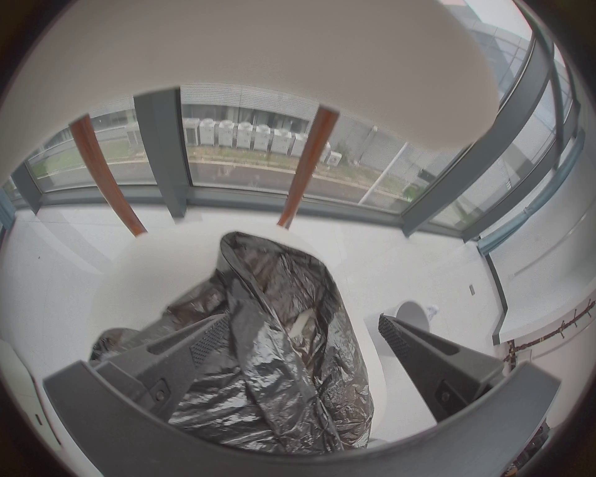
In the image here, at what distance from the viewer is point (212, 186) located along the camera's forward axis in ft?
1.996

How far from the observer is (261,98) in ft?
1.230

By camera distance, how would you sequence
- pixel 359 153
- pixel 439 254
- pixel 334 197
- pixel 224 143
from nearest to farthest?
pixel 224 143, pixel 359 153, pixel 334 197, pixel 439 254

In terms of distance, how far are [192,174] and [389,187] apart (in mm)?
923

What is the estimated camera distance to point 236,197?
65.0 centimetres

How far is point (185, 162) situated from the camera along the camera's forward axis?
0.487m

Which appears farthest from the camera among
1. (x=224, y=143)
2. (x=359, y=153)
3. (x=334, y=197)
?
(x=334, y=197)

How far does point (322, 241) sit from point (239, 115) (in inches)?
24.02

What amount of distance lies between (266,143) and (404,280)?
98.6 centimetres

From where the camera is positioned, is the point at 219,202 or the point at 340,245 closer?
the point at 219,202

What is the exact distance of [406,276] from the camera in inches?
33.38

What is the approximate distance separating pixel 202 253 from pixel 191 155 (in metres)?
0.363

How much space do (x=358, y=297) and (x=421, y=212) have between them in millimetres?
652

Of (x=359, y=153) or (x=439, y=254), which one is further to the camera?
(x=439, y=254)

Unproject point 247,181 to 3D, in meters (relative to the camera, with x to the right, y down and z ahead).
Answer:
(-0.208, -0.232, 0.619)

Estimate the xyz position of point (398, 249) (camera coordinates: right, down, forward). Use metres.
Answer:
(0.646, 0.074, 0.940)

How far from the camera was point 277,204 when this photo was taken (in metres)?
0.713

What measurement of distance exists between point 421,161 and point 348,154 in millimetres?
416

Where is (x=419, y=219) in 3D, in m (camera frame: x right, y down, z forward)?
(0.737, -0.113, 0.844)

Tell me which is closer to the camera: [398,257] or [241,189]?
[241,189]

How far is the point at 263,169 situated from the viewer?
0.588 metres

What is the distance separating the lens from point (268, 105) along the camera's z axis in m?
0.395

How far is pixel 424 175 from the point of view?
2.331 feet
